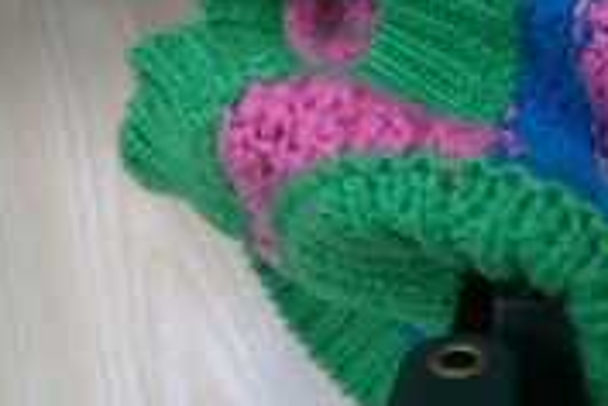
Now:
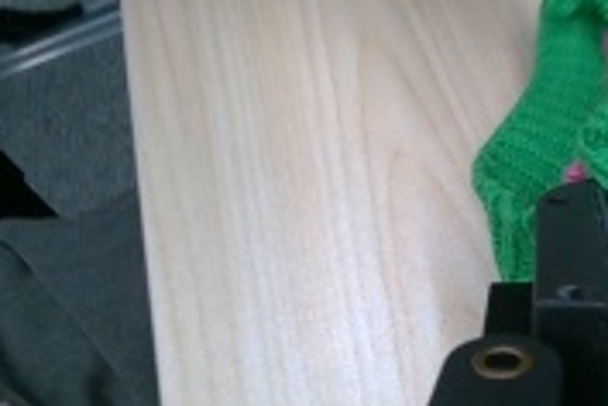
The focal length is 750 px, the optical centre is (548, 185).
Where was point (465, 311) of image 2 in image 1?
[215, 396]
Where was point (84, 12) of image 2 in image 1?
out of view
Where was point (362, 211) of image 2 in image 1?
[121, 313]
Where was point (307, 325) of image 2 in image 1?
out of view
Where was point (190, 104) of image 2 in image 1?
out of view
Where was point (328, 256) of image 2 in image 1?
[90, 363]
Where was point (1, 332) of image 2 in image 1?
out of view
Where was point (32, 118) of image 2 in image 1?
out of view
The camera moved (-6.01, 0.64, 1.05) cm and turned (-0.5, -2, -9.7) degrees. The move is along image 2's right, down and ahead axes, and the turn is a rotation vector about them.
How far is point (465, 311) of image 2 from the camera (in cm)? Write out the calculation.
Match in image 1: (215, 396)
Lens distortion: small
Corrected for the turn = (215, 396) rotated by (0.5, 2, 9.7) degrees = (217, 330)
Parallax in x = 217 − 465 = -248 px
Pixels from centre = 217 − 548 = -331 px
Depth = (focal length × move right − pixels from centre × move ahead) ÷ parallax = (750 × (-6.01) − (-331) × 1.05) ÷ (-248) = (-4507.5 − (-347.55)) ÷ (-248) = -4159.95 ÷ (-248) = 16.8 cm
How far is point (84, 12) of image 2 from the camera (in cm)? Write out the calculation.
Match in image 1: out of view, so can't triangulate
Estimated depth ≈ 123.1 cm
